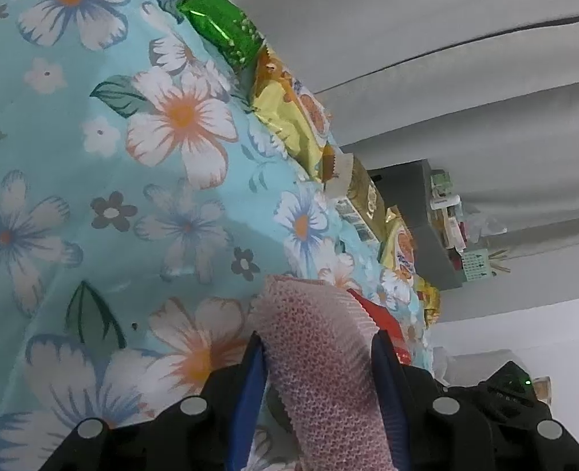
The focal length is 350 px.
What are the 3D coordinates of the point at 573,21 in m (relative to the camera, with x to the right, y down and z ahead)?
(0.726, -0.591, 0.564)

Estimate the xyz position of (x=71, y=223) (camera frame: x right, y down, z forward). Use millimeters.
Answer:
(-75, -5, 104)

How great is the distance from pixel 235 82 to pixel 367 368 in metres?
0.179

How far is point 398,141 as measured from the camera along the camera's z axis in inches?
42.00

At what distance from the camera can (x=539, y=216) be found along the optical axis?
133.2 cm

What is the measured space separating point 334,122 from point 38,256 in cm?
101.3

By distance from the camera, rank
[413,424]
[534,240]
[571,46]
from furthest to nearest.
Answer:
[534,240] > [571,46] > [413,424]

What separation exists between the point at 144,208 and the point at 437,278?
1.388m

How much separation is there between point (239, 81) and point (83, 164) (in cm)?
12.5

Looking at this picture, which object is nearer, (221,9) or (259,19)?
(221,9)

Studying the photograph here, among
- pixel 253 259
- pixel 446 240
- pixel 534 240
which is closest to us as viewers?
pixel 253 259

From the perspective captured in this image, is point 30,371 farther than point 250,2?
No

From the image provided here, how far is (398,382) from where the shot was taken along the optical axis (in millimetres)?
86

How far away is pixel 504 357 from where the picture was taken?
5.544 feet

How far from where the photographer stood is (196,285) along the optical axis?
14.4 centimetres

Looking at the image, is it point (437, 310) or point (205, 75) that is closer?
point (205, 75)

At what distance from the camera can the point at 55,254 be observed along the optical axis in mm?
97

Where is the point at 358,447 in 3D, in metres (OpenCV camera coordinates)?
(0.020, 0.064, 0.091)

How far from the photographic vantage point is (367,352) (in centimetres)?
11.3

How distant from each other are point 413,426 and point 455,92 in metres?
0.985

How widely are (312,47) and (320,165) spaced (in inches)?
28.26

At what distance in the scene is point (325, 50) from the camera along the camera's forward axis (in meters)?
0.829

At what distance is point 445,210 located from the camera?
3.920 feet
